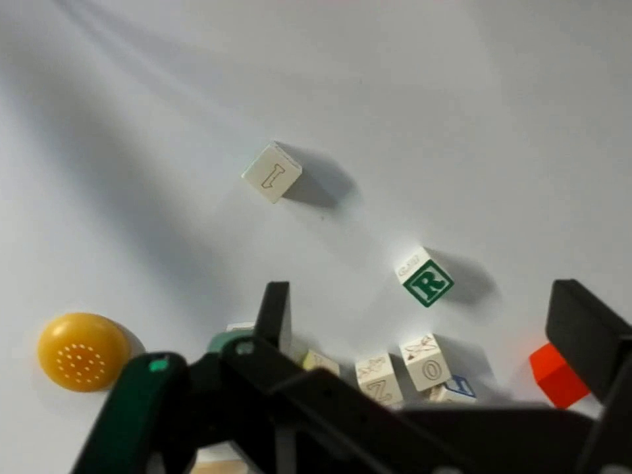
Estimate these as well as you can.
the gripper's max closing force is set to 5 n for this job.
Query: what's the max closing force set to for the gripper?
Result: the max closing force is set to 5 n.
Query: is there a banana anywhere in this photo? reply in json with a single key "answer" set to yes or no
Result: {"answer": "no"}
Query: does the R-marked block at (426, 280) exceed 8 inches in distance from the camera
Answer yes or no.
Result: yes
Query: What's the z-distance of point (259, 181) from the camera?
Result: 13.4 inches
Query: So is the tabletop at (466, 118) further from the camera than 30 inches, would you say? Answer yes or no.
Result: no
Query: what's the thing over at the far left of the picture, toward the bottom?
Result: a yellow-orange rounded object with small white dots
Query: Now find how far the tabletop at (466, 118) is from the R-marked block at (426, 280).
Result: 4.9 inches
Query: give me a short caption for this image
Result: robot gripper above scattered toy blocks
